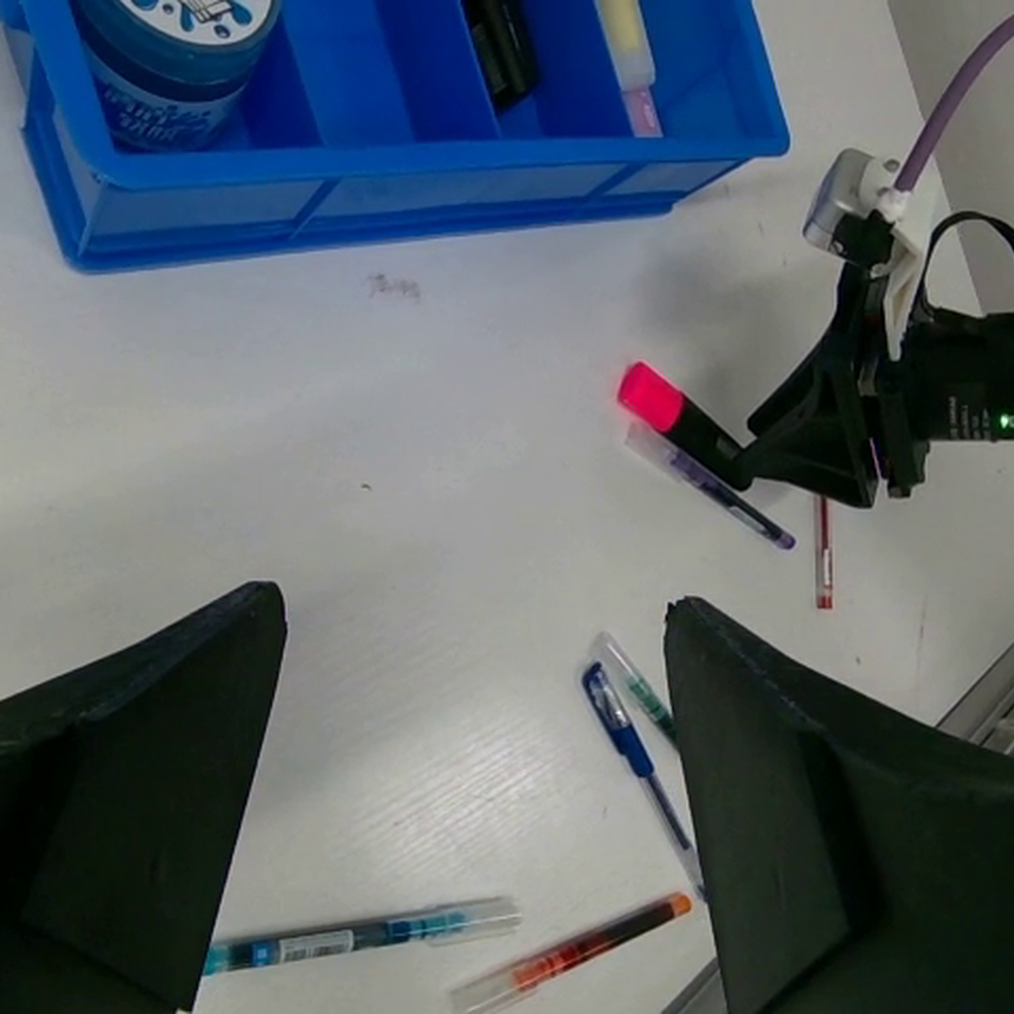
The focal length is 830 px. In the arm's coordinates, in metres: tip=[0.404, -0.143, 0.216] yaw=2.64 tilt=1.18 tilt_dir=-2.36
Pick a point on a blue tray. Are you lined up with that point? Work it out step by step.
Blue tray: pixel (387, 83)
Going straight down, the gripper lands at: (191, 646)
Error right in the image ≈ 0.063 m
Error up in the image ≈ 0.263 m
Image right, in the arm's axes = (cos(yaw), sin(yaw)) = (cos(2.64), sin(2.64)) = (-0.877, 0.481)
Image up, in the arm's axes = (-sin(yaw), cos(yaw)) = (-0.481, -0.877)
Move = error right * image right + error up * image up = 0.063 * (-0.877, 0.481) + 0.263 * (-0.481, -0.877) = (-0.182, -0.200) m
New position = tip + move = (0.404, -0.143) + (-0.182, -0.200) = (0.222, -0.343) m
Length of the move = sqrt((-0.182)^2 + (-0.200)^2) = 0.270 m
Lined up (within 0.02 m)? 0.270 >= 0.02, so no
